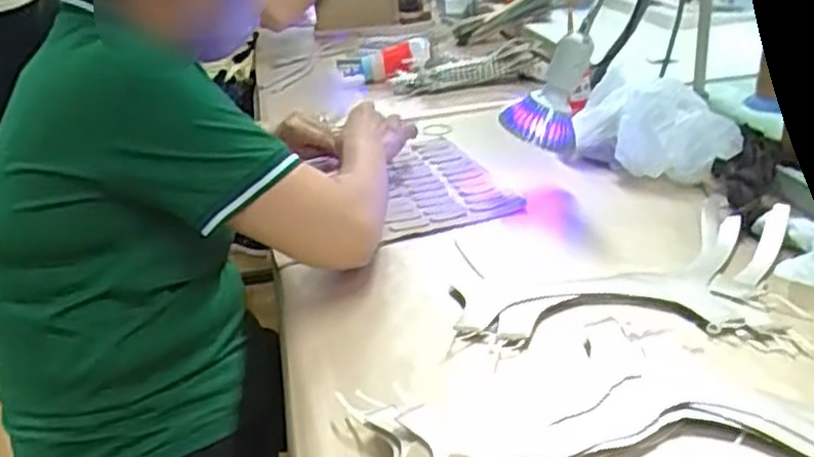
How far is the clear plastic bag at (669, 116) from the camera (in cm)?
88.8
